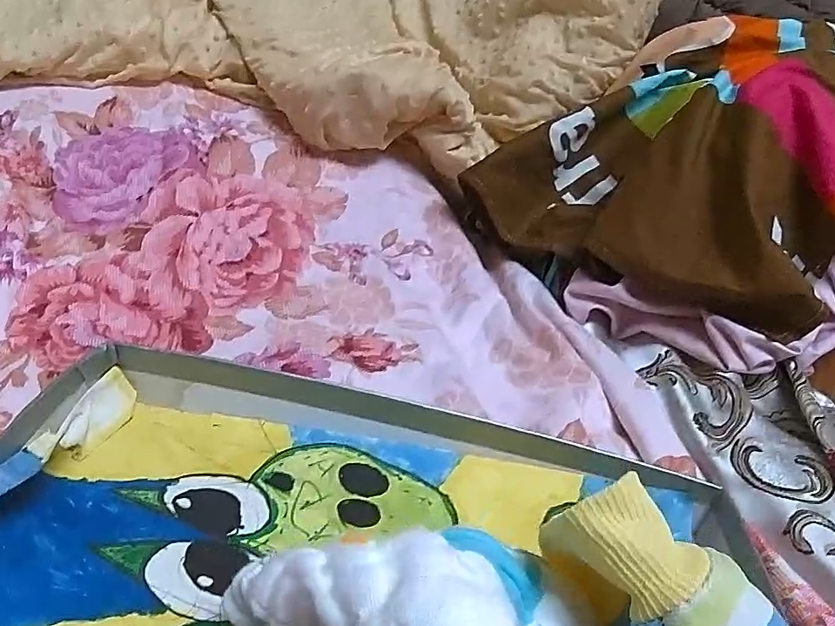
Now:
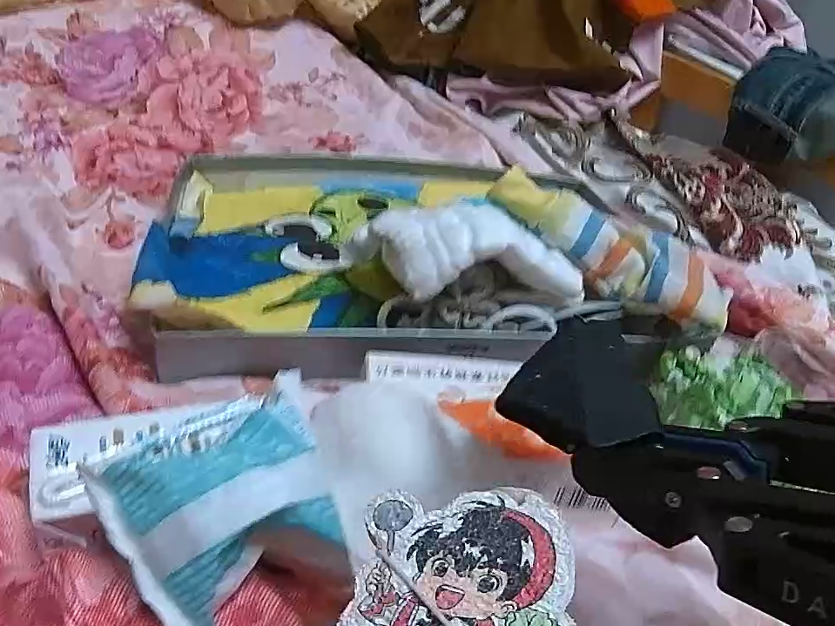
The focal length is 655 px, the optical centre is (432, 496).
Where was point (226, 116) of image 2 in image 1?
[246, 276]
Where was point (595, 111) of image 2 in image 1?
[767, 361]
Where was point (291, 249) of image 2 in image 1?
[174, 552]
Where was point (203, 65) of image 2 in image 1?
[243, 198]
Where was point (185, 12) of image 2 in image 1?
[249, 123]
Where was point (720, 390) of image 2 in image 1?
out of view
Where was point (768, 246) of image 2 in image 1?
out of view
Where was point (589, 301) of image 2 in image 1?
out of view
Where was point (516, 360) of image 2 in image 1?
out of view
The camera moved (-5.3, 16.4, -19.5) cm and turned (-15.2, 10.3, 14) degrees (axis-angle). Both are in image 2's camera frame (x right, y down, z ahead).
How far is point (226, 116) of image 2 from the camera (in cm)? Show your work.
Match in image 1: (246, 276)
Lens distortion: too large to triangulate
Depth: about 56.1 cm
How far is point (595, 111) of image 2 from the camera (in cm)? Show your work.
Match in image 1: (767, 361)
Lens distortion: too large to triangulate
Depth: about 61.5 cm
